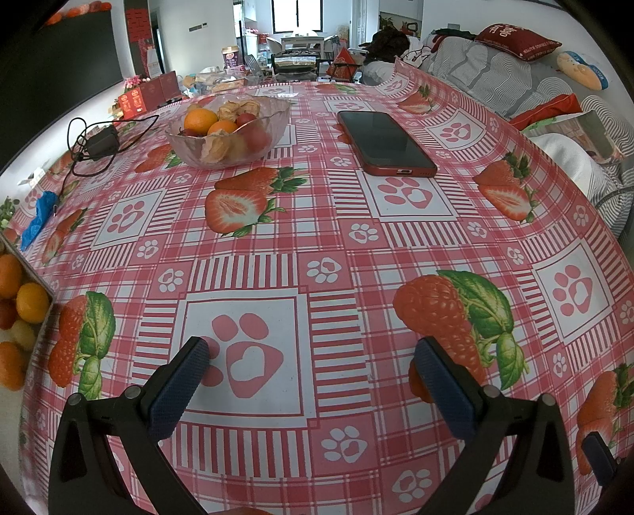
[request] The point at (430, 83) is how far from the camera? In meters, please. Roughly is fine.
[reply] 0.28 m
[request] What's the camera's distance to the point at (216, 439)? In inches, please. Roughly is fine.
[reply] 3 in
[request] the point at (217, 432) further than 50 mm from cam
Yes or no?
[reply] Yes
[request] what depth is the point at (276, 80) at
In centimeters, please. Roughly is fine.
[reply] 63 cm
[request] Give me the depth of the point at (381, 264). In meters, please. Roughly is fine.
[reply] 0.14 m
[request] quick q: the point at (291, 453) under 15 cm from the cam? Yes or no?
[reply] Yes
